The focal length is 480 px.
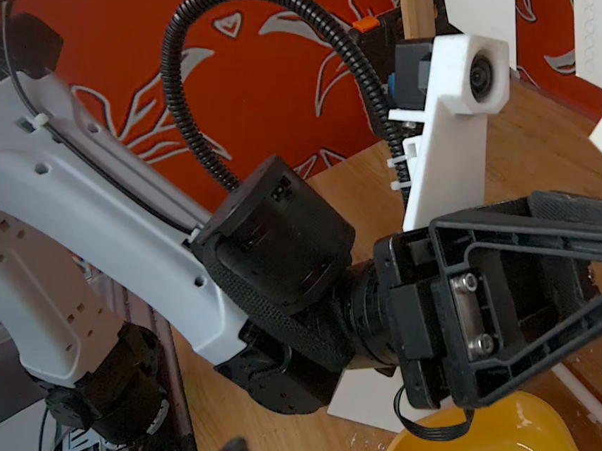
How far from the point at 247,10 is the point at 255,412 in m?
0.52

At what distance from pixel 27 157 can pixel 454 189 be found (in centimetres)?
23.5

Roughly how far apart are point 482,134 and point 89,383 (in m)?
0.44

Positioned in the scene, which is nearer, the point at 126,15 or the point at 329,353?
the point at 329,353

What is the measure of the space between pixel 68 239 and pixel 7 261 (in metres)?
0.12

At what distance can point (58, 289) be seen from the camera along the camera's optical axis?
0.45 meters

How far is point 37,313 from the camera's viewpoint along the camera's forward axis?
44.5 centimetres

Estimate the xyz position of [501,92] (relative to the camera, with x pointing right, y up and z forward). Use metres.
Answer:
(0.090, 0.056, 0.197)

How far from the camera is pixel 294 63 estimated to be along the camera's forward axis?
31.49 inches

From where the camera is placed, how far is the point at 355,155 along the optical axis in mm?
858

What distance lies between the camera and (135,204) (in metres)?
0.31

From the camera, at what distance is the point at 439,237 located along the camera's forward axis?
0.652ft

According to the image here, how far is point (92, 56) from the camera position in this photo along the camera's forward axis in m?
0.71

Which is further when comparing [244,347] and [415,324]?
[244,347]

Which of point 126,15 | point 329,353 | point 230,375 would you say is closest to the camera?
point 329,353

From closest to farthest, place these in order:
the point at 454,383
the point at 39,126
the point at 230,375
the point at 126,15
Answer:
the point at 454,383 → the point at 39,126 → the point at 230,375 → the point at 126,15

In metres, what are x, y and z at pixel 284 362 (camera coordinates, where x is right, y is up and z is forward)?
(-0.006, -0.075, 0.300)

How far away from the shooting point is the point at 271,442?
53.9 centimetres

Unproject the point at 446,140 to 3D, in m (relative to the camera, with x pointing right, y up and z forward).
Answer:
(0.065, 0.036, 0.204)

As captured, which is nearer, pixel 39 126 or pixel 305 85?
pixel 39 126

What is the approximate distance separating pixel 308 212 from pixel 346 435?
12.86 inches

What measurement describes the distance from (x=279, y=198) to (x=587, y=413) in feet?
1.24

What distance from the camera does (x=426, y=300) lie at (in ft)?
0.68
